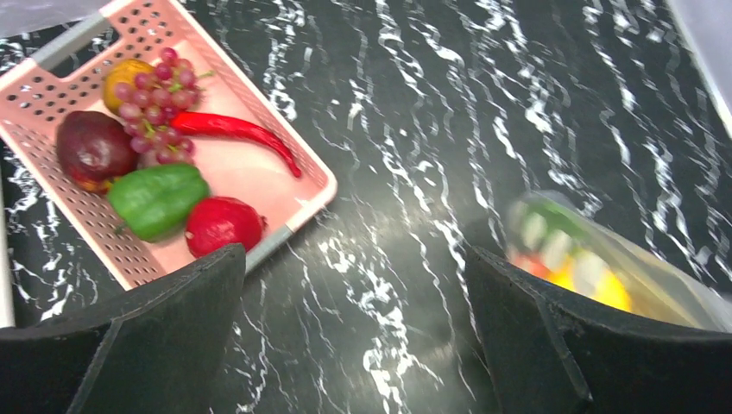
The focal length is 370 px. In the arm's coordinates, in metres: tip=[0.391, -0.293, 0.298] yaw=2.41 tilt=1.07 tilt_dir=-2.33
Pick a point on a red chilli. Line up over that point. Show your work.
Red chilli: pixel (192, 122)
Spot straight below the gripper: (341, 272)
Offset right in the image ~ -0.167 m
Offset up in the image ~ 0.159 m
Image right, in the arm's axes = (cos(yaw), sin(yaw)) = (cos(2.41), sin(2.41)) = (-0.744, 0.668)
Image up, in the arm's axes = (-sin(yaw), cos(yaw)) = (-0.668, -0.744)
Move = offset right * image right + offset up * image up = -0.167 * (-0.744, 0.668) + 0.159 * (-0.668, -0.744) = (0.018, -0.230) m
New position = tip + move = (0.391, -0.293) + (0.018, -0.230) = (0.409, -0.523) m
Length of the move = sqrt(0.018**2 + (-0.230)**2) = 0.231 m
Already lined up (within 0.02 m)? 0.231 >= 0.02, so no
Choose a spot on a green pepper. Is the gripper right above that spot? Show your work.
Green pepper: pixel (154, 197)
Spot straight below the gripper: (341, 272)
Offset right in the image ~ -0.183 m
Offset up in the image ~ 0.068 m
Image right, in the arm's axes = (cos(yaw), sin(yaw)) = (cos(2.41), sin(2.41)) = (-0.744, 0.668)
Image up, in the arm's axes = (-sin(yaw), cos(yaw)) = (-0.668, -0.744)
Move = offset right * image right + offset up * image up = -0.183 * (-0.744, 0.668) + 0.068 * (-0.668, -0.744) = (0.091, -0.173) m
New position = tip + move = (0.391, -0.293) + (0.091, -0.173) = (0.482, -0.466) m
Length of the move = sqrt(0.091**2 + (-0.173)**2) = 0.195 m
Lined up (within 0.02 m)? 0.195 >= 0.02, so no
